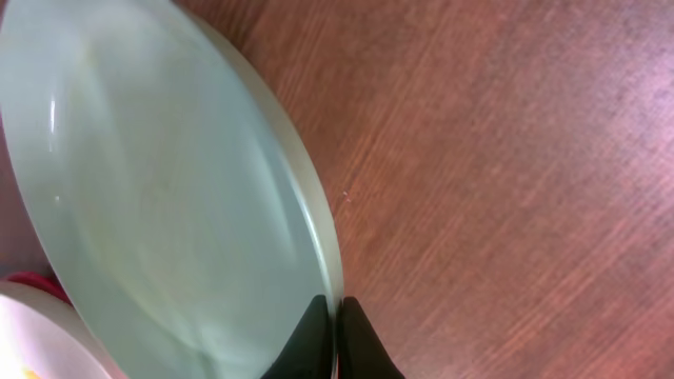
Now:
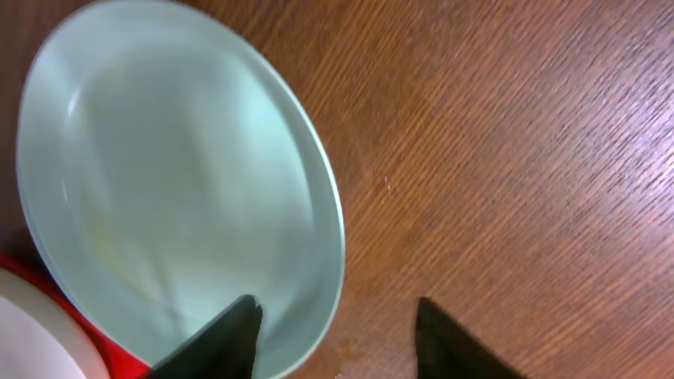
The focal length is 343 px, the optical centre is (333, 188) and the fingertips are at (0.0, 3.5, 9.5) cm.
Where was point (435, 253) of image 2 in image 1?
[397, 258]
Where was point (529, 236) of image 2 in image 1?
[480, 237]
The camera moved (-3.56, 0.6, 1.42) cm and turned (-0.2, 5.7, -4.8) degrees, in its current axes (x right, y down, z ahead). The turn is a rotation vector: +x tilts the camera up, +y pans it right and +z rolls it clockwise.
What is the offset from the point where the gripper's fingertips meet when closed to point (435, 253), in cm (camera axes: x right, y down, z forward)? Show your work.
In image 1: (397, 258)
Lens distortion: small
Corrected for the turn = (397, 258) rotated by (0.2, -5.7, 4.8) degrees = (356, 260)
Disparity in x = 356 − 435 = -79 px
Pixels from centre = 356 − 333 = 23 px
Depth = (focal length × move right − pixels from centre × move ahead) / disparity = (343 × (-3.56) − 23 × 1.42) / (-79) = (-1221.08 − 32.66) / (-79) = -1253.74 / (-79) = 15.9 cm
Right of the camera = (x − centre x) × depth / focal length = (435 − 333) × 15.9 / 343 = 4.7 cm
Down from the camera = (y − centre y) × depth / focal length = (253 − 188) × 15.9 / 343 = 3.0 cm
Offset = (right, down, depth) − fingertips = (4.7, 3.0, 15.9) − (0.0, 3.5, 9.5) = (4.7, -0.5, 6.4) cm
If I closed now, would that point be between the fingertips? no
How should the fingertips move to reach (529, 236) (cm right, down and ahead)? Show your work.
In image 1: (480, 237)
Lens distortion: small
Corrected for the turn = (480, 237) rotated by (0.2, -5.7, 4.8) degrees = (437, 244)
Disparity in x = 437 − 529 = -92 px
Pixels from centre = 437 − 333 = 104 px
Depth = (focal length × move right − pixels from centre × move ahead) / disparity = (343 × (-3.56) − 104 × 1.42) / (-92) = (-1221.08 − 147.68) / (-92) = -1368.76 / (-92) = 14.9 cm
Right of the camera = (x − centre x) × depth / focal length = (529 − 333) × 14.9 / 343 = 8.5 cm
Down from the camera = (y − centre y) × depth / focal length = (236 − 188) × 14.9 / 343 = 2.1 cm
Offset = (right, down, depth) − fingertips = (8.5, 2.1, 14.9) − (0.0, 3.5, 9.5) = (8.5, -1.4, 5.4) cm
If I closed now, would that point be between the fingertips? no
